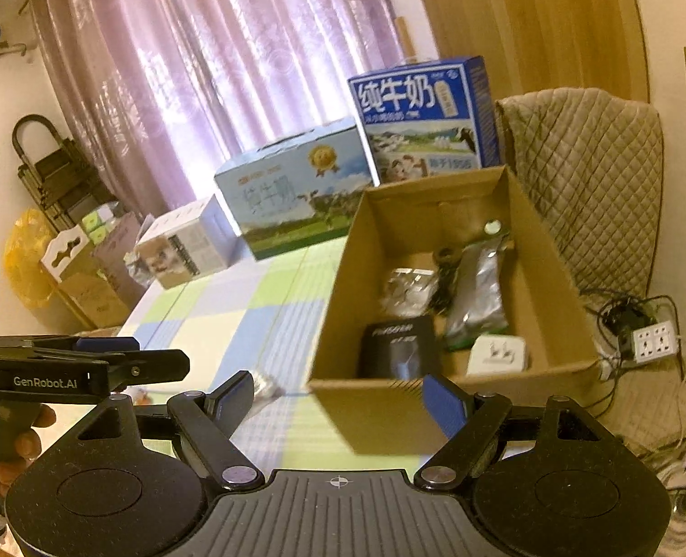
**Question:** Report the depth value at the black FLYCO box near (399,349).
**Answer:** around 349 mm

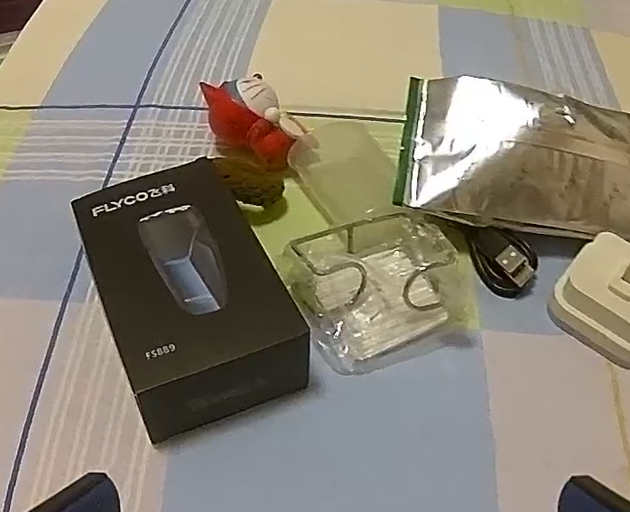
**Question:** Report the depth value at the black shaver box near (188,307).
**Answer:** around 291 mm

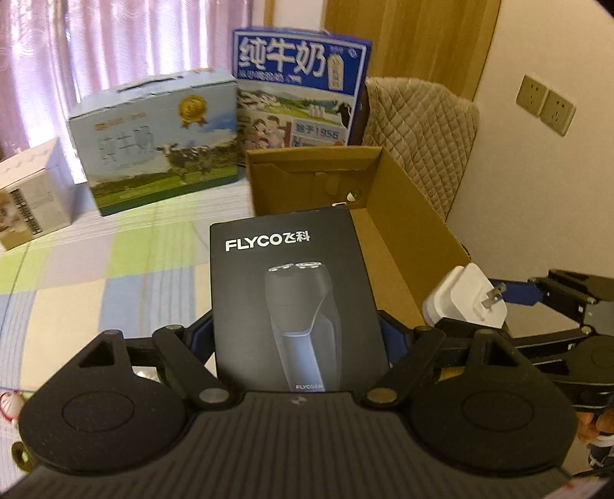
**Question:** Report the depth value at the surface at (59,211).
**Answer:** around 384 mm

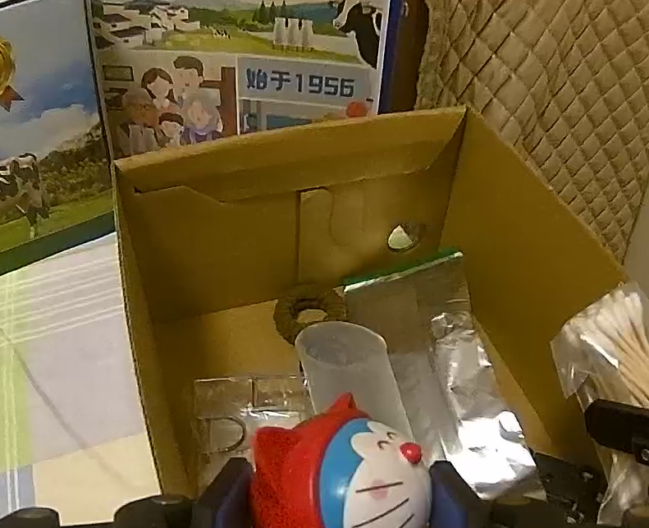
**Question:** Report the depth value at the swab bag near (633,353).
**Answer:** around 208 mm

